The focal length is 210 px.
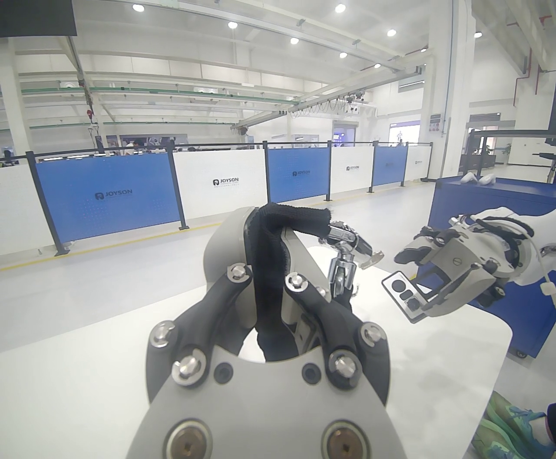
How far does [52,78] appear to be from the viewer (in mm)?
4130

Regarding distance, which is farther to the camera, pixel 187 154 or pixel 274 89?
pixel 274 89

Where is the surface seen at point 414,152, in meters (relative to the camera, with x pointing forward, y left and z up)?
(4.983, -3.571, 1.894)

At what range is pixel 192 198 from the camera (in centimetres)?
308.5

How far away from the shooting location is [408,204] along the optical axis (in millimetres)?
3907

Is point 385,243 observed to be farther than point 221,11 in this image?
No

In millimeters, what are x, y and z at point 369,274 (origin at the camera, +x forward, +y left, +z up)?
(627, -303, -136)

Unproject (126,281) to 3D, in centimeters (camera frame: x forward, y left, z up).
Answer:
(183.8, 130.3, -46.5)

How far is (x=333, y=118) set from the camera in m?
6.48

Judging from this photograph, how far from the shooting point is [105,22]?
3.73 meters

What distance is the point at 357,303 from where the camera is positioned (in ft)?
1.68

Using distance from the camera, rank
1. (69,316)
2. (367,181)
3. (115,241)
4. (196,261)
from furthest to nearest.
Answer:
(367,181) > (115,241) > (196,261) > (69,316)

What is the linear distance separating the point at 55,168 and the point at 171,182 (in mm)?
1276

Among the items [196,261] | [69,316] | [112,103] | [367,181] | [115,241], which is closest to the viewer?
[69,316]

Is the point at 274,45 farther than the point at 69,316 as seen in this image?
Yes

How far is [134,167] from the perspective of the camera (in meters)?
2.60

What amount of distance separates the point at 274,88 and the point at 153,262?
20.816 feet

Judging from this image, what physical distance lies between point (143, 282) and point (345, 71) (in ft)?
27.11

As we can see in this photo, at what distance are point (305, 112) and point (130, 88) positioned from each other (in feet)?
16.03

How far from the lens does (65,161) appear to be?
224.6 cm

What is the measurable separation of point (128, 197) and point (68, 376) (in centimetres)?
284.2

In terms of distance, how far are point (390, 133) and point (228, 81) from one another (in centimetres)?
535.9

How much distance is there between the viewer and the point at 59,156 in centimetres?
224.5
